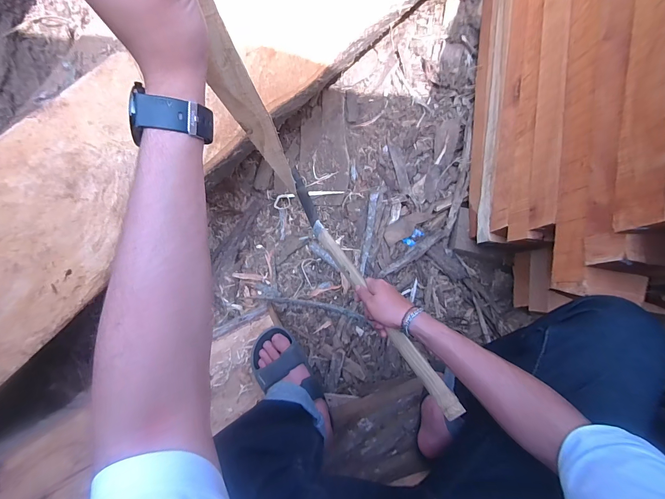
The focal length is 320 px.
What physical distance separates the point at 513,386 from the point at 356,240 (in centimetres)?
58.7

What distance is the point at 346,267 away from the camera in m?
0.604

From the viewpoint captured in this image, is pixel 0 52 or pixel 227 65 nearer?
pixel 227 65

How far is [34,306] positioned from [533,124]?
1031 millimetres

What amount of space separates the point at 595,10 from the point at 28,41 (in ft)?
4.579

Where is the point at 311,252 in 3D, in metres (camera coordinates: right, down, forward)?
(-0.059, 0.010, 0.912)

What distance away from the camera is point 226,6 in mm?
621

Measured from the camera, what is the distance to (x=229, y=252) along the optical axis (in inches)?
34.59

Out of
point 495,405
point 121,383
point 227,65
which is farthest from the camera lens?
point 495,405

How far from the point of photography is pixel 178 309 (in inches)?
9.25

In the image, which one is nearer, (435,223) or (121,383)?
(121,383)

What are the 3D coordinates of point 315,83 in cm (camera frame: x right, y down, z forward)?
(-4.0, -39.0, 74.5)

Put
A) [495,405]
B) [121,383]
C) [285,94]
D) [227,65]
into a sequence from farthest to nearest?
[285,94] > [495,405] > [227,65] > [121,383]

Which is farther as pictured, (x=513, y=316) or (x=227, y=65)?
(x=513, y=316)

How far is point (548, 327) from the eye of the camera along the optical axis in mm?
455

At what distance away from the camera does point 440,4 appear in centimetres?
102.9

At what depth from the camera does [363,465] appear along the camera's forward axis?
0.738 meters

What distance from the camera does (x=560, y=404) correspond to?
390 mm

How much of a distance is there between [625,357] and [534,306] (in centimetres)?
38.0

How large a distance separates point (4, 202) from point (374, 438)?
34.17 inches

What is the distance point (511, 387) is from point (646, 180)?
30.3cm

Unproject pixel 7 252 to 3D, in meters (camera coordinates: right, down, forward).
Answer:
(-0.554, 0.004, 0.539)

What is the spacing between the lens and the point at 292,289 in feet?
2.969
